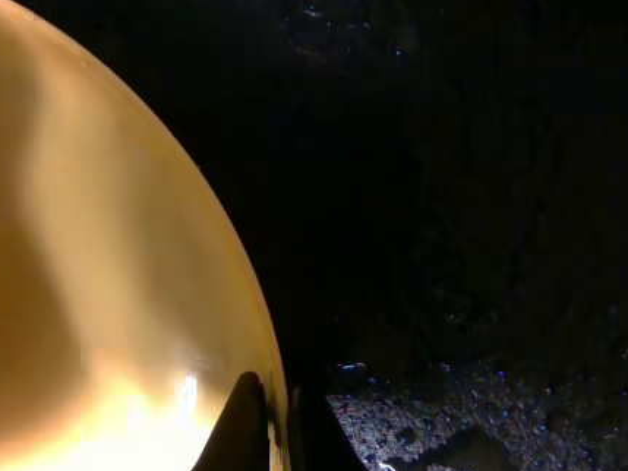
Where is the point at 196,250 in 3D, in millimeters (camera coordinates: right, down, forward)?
(-24, 3, 94)

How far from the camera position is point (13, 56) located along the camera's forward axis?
0.288 feet

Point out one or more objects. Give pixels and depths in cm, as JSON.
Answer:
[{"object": "black tray floor", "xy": [533, 266], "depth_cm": 9.8}, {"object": "yellow plate", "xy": [92, 266], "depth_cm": 9.7}]

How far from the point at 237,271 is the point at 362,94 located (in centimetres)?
4.2

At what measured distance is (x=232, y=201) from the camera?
0.316 ft

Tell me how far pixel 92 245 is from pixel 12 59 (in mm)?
40

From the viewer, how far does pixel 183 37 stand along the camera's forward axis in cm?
9.2

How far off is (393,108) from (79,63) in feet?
0.204

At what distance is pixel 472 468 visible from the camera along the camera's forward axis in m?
0.105

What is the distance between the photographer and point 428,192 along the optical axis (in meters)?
0.096

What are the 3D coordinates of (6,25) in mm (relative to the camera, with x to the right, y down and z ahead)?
(-60, -41, 87)

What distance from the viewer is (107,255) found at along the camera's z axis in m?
0.096

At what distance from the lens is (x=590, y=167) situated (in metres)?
0.094

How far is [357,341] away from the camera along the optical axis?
101mm

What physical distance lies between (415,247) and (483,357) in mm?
27
